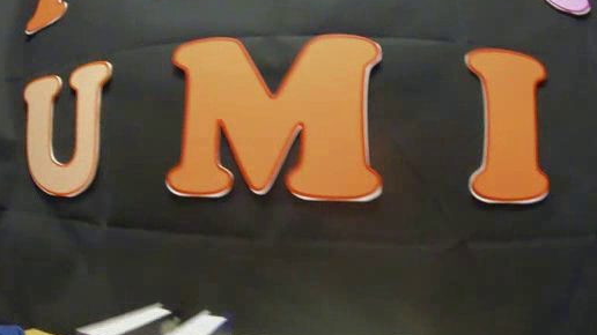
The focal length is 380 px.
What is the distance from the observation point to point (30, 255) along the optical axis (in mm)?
703

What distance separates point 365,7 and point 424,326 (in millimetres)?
696

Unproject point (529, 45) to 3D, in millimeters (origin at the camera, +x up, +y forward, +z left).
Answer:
(288, 606, -463)

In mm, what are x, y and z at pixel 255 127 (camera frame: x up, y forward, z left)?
(81, 653, 77)

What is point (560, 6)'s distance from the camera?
59.1cm

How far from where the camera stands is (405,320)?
60.2 cm

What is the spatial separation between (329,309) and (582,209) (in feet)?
1.78

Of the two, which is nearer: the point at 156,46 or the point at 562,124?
the point at 562,124

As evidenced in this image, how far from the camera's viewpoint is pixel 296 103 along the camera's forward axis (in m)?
0.65

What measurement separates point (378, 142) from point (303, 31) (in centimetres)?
27.7

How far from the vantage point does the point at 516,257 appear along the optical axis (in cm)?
59.3

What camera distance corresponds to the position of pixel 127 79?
0.70 metres

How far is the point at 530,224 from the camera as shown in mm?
596

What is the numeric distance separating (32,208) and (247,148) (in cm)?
56.7

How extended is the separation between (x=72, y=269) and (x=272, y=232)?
1.565ft

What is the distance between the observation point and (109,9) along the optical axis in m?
0.73

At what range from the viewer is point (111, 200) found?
0.68m

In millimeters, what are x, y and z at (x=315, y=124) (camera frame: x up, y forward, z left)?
(86, 643, -29)

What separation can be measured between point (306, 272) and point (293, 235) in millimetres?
79
